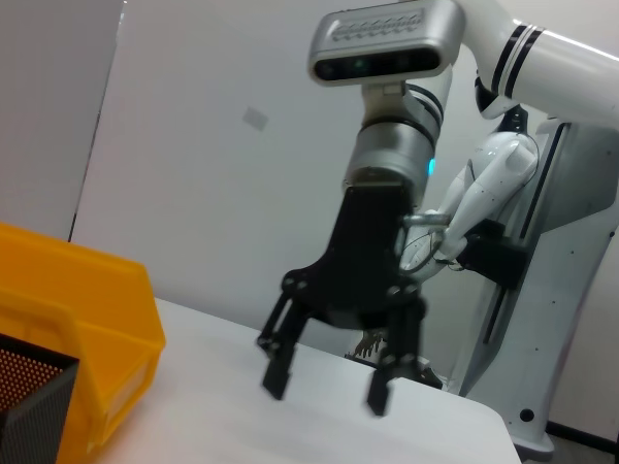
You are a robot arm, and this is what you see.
Prompt: Estimate the distance from the camera to the surface at <530, 4>. Give it in feet. A rough figure will do. Don't use digits.
Response: Eight feet.

Prompt: More than 10 feet between the camera and the surface at <479, 275>? (Y/N)
Response: N.

Prompt: Is the surface at <207, 84> less than 6.3 feet out from the lens? (Y/N)
Response: Y.

